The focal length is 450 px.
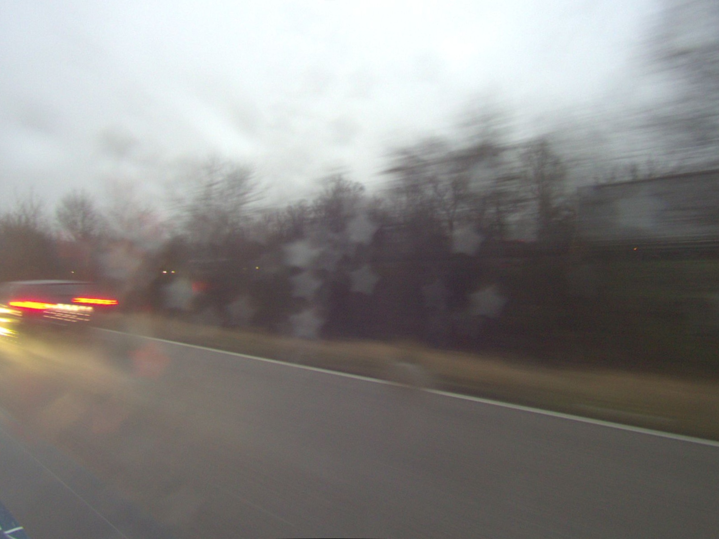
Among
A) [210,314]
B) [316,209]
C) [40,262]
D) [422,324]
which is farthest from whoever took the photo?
[40,262]

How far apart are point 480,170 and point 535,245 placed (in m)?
2.41

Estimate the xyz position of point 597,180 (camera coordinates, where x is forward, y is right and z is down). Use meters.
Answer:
(8.49, 4.35, -1.58)

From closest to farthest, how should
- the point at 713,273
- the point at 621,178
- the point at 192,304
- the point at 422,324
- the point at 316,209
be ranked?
the point at 713,273 < the point at 621,178 < the point at 422,324 < the point at 316,209 < the point at 192,304

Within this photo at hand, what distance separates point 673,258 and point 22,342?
11781 millimetres

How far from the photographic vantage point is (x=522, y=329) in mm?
9903

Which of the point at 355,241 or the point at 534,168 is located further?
the point at 355,241

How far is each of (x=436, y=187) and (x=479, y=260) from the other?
225 cm

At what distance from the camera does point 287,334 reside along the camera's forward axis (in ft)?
42.2

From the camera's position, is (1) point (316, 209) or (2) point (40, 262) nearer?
(1) point (316, 209)

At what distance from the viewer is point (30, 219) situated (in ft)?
103

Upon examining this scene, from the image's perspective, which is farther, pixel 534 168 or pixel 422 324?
pixel 422 324

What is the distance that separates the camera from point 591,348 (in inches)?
385

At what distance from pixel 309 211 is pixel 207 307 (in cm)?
603

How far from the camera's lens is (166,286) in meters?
17.8

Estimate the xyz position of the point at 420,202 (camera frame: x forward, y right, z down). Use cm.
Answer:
(1149, 153, -165)

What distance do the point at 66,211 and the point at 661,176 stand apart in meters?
35.6

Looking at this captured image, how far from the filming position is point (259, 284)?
14.6 m

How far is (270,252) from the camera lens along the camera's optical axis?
14.2 m

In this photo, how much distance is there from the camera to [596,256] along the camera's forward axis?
28.6 ft

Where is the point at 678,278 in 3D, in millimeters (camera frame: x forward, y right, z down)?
(7824, 5309, 148)

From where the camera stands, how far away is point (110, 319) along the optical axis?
7.79 meters

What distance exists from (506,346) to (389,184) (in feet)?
23.2
